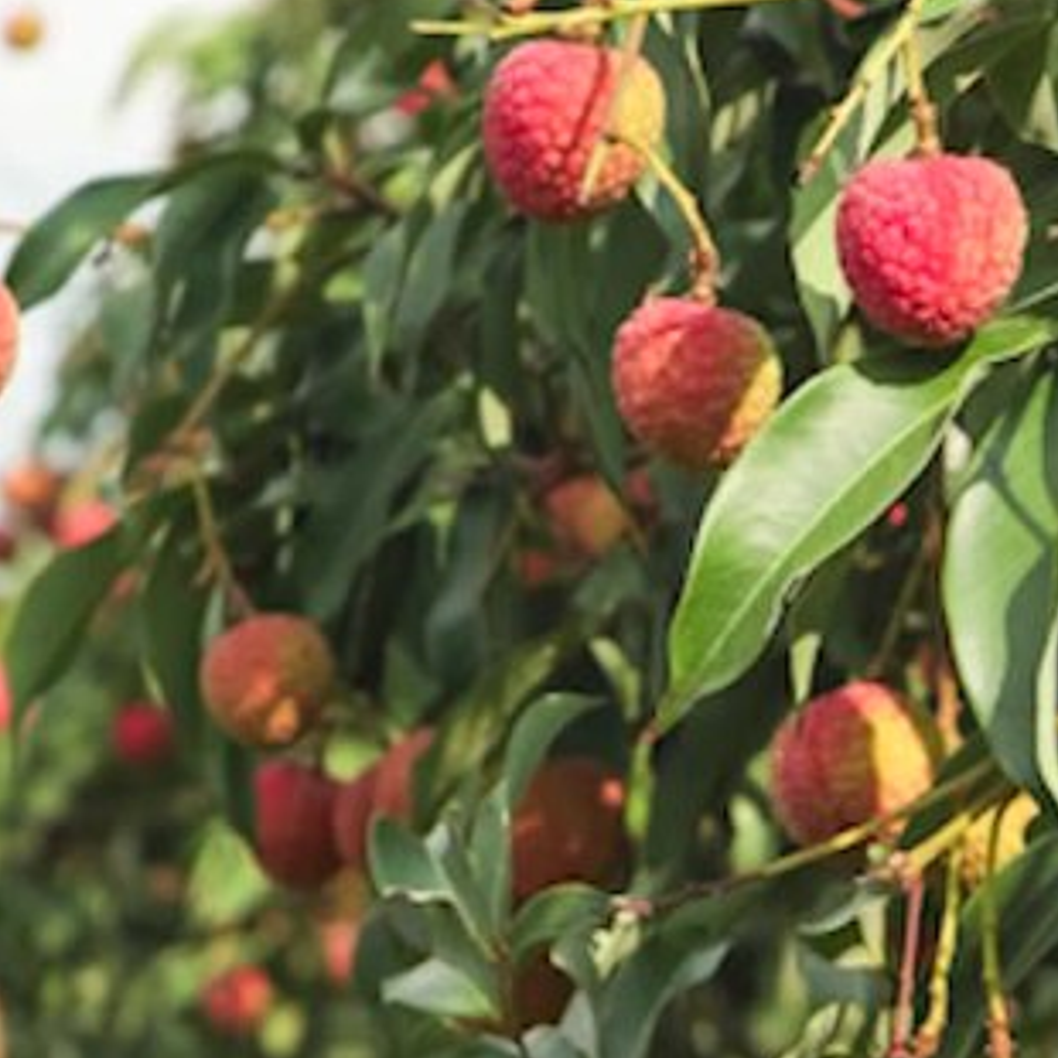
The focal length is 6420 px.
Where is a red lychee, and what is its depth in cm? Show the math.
Location: (930, 244)
Endpoints: (868, 322), (998, 162)
Size in the image = sqrt((998 - 868)^2 + (322 - 162)^2) = 206 px
Real size: about 3.3 cm
Distance from the camera = focal length * real size / size in the image = 6420 * 3.3 / 206 = 102.8 cm
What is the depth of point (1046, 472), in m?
1.06
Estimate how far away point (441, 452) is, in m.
1.41
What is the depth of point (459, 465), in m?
1.41
